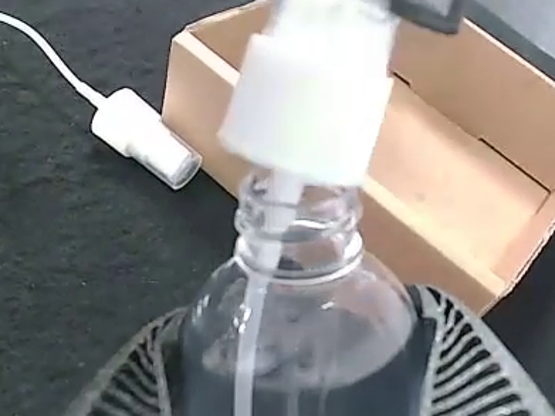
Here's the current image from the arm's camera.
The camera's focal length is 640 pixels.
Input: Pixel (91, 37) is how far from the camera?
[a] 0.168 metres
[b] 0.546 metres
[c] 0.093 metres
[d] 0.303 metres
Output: [d]
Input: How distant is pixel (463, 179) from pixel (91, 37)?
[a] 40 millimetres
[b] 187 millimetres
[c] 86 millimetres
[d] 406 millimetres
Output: [b]
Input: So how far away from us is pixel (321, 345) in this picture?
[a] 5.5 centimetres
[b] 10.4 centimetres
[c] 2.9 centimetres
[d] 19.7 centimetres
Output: [b]
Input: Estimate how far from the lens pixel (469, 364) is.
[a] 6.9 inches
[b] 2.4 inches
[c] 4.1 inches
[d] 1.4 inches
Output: [c]
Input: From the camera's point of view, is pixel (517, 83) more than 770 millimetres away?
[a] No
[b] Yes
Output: [a]
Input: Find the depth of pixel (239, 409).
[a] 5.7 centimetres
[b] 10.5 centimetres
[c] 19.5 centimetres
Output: [b]
